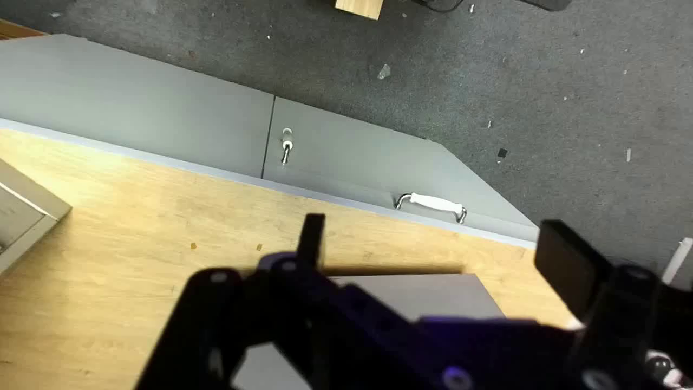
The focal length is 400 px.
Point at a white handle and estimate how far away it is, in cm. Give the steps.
Position in the image: (436, 203)
Edges: (397, 198), (467, 214)
Size in pixels = √((467 - 397)² + (214 - 198)²) = 72 px
Actual size ≈ 14.0 cm
Distance from the camera = focal length × actual size / size in pixels = 400 × 14.0 / 72 = 77.8 cm
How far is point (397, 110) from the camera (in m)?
1.55
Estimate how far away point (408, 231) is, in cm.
66.5
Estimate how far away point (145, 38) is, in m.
1.33
